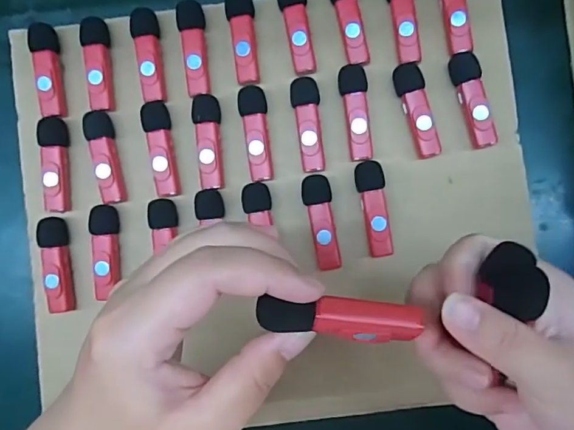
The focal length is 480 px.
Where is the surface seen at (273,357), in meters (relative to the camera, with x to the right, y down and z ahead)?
(-0.005, 0.054, 0.183)

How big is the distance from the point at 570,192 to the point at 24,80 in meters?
0.398

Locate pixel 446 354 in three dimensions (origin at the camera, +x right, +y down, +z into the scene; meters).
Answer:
(0.072, 0.064, 0.220)

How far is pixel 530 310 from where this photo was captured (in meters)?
0.196

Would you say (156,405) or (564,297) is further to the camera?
(564,297)

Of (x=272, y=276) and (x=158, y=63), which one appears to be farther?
(x=158, y=63)

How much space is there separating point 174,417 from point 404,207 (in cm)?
22.0

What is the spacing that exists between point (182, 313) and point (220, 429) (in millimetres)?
53

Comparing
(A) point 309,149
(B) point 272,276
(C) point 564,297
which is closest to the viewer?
(B) point 272,276

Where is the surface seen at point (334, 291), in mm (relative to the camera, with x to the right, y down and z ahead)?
(33, 53, 336)

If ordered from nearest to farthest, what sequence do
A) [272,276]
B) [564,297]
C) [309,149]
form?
[272,276]
[564,297]
[309,149]

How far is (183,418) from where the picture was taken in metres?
0.176

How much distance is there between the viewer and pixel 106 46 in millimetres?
341

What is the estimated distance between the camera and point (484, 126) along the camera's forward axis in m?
0.324

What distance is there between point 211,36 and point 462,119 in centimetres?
18.7

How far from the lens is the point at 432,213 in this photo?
1.106 feet

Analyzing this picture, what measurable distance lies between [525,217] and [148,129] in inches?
10.42

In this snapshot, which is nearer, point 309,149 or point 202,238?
point 202,238

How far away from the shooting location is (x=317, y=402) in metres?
0.336

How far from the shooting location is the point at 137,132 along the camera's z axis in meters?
0.350

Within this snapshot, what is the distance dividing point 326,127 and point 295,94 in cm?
3.2

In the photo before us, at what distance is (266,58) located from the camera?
341 mm

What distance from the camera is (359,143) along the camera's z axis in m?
0.327
